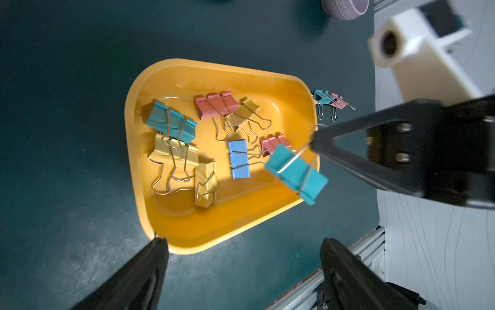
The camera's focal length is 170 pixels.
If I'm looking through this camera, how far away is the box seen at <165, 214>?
19.5 centimeters.
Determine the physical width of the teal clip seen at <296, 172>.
2.3 centimeters.
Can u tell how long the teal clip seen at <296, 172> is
4.6 centimeters.
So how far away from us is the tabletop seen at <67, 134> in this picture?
15.5 centimeters.
